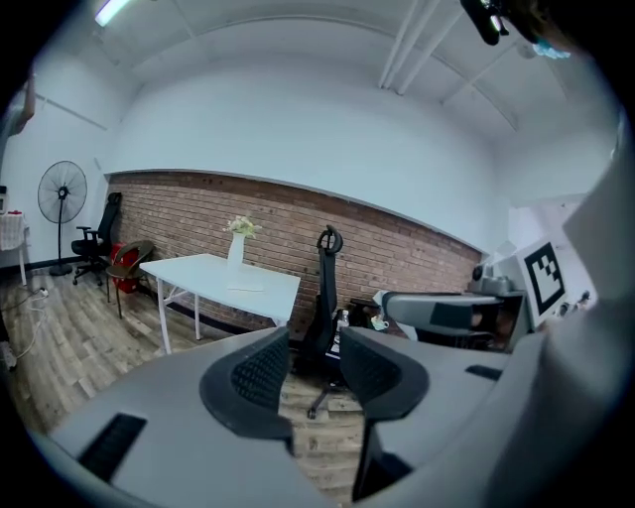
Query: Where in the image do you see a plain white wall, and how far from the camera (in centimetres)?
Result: (297, 130), 101 centimeters
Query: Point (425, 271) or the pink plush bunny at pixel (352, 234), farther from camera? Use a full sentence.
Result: I don't see the pink plush bunny anywhere in the frame.
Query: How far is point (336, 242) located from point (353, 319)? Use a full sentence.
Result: The distance of point (336, 242) from point (353, 319) is about 61 centimeters.
